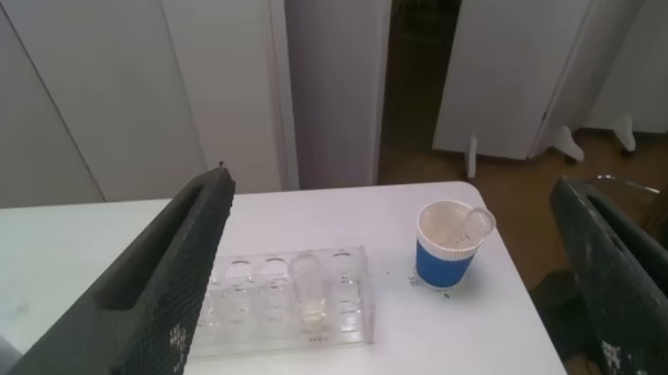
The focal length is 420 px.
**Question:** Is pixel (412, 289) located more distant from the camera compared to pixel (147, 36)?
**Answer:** no

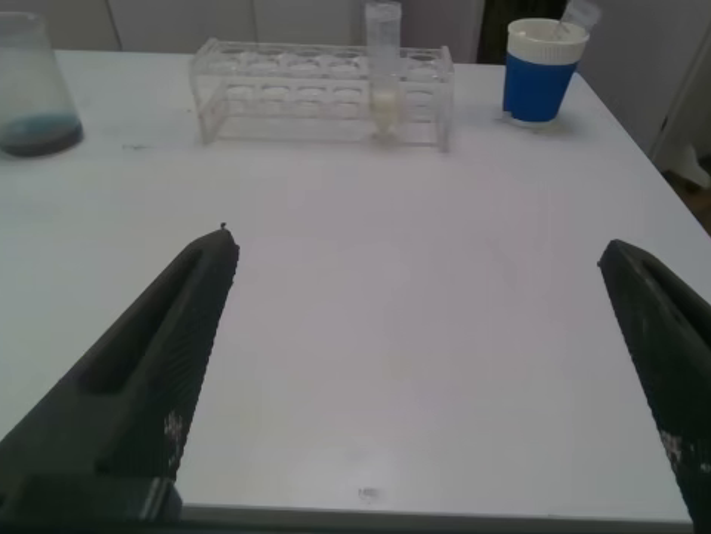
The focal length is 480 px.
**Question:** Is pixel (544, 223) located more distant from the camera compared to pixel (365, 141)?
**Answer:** no

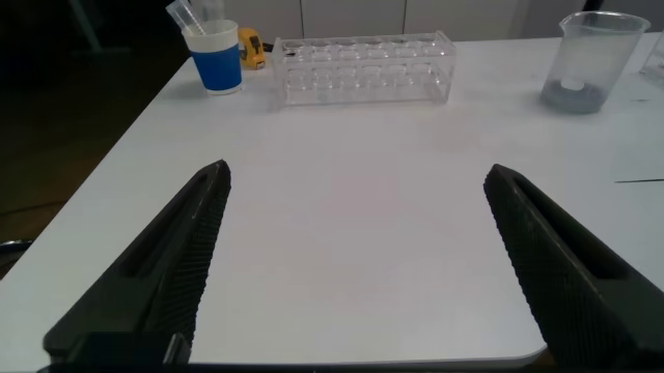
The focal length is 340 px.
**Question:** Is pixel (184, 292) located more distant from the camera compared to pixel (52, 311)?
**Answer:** no

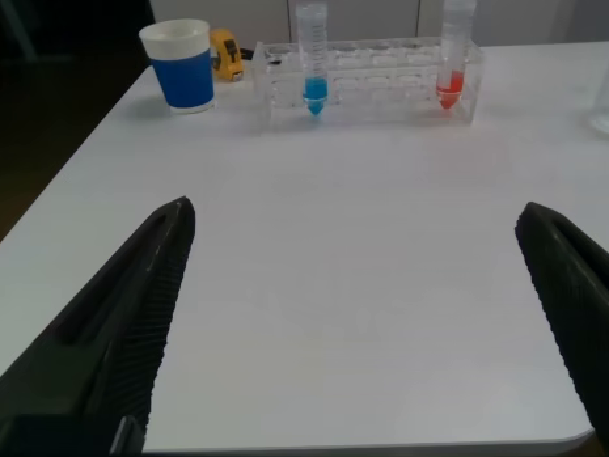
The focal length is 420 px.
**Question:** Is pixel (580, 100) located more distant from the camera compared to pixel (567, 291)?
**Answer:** yes

